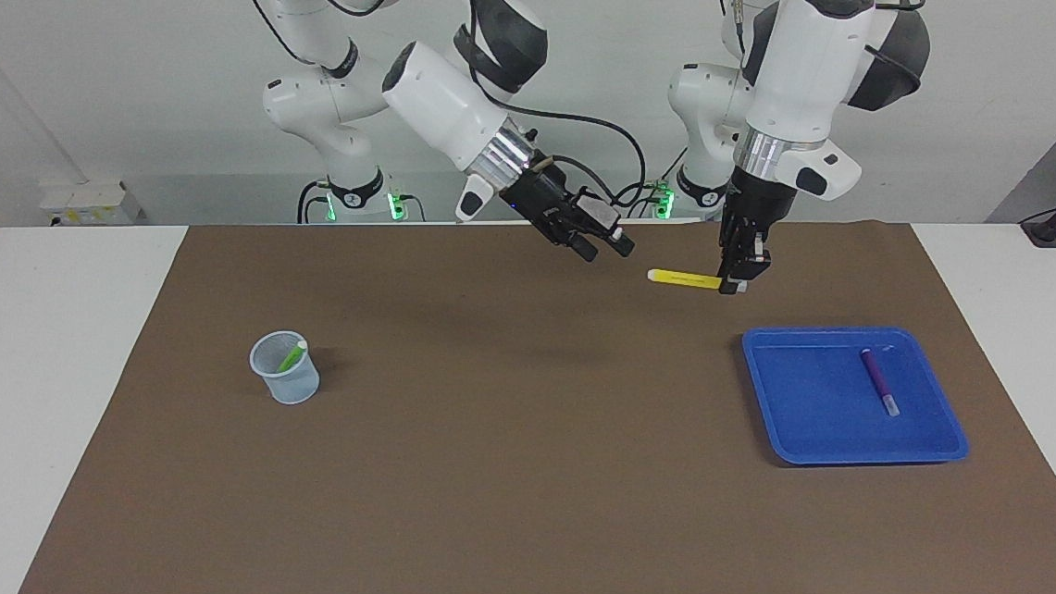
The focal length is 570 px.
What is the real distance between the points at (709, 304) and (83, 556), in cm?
111.1
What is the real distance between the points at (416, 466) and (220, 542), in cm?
30.0
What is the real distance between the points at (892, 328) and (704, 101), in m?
0.57
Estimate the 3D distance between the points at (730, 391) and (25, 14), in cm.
190.6
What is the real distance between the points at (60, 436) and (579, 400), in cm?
86.3
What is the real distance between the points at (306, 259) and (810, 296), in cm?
102.5
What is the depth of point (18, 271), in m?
1.14
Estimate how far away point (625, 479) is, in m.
0.91
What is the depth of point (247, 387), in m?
0.99
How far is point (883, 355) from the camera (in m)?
1.05
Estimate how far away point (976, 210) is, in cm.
215.1
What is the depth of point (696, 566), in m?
0.84
